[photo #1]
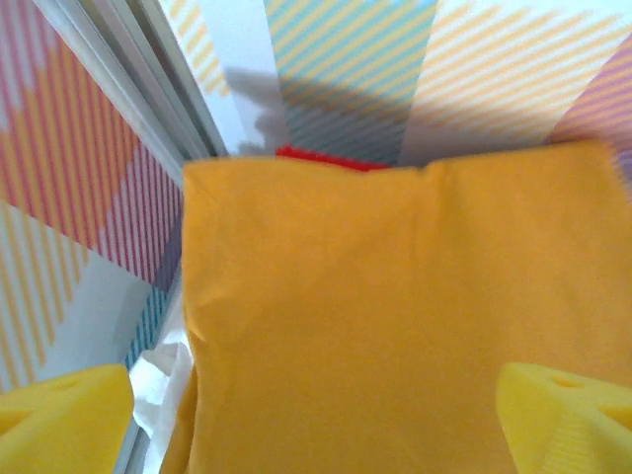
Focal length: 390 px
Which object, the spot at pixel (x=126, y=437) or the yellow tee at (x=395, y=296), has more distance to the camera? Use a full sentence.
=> Of the spot at pixel (x=126, y=437) and the yellow tee at (x=395, y=296), the one sitting further away is the spot at pixel (x=126, y=437).
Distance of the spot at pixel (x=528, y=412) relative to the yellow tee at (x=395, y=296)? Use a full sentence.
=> Going straight from the yellow tee at (x=395, y=296) to the spot at pixel (x=528, y=412) covers 12.5cm.
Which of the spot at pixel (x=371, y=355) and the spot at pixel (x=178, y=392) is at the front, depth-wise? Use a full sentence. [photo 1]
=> Of the two, the spot at pixel (x=371, y=355) and the spot at pixel (x=178, y=392), the one nearest the camera is the spot at pixel (x=371, y=355).
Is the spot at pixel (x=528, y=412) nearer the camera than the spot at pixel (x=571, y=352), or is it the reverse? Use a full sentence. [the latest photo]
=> The spot at pixel (x=528, y=412) and the spot at pixel (x=571, y=352) differ in depth, and the closer of them is the spot at pixel (x=528, y=412).
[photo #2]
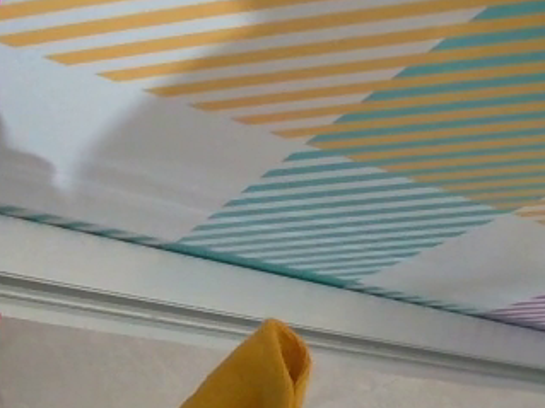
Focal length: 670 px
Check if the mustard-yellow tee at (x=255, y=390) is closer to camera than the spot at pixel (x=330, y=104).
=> Yes.
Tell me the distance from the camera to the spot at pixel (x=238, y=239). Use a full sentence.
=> The spot at pixel (x=238, y=239) appears at a camera distance of 25.5cm.
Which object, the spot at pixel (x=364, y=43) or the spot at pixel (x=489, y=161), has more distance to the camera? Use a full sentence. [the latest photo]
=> Of the pair the spot at pixel (x=364, y=43) and the spot at pixel (x=489, y=161), the one farther out is the spot at pixel (x=489, y=161).
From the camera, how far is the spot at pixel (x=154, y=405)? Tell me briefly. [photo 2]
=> The spot at pixel (x=154, y=405) is at a depth of 22.2cm.
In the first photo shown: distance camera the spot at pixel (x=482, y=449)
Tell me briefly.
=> The scene depth at the spot at pixel (x=482, y=449) is 18.2cm.
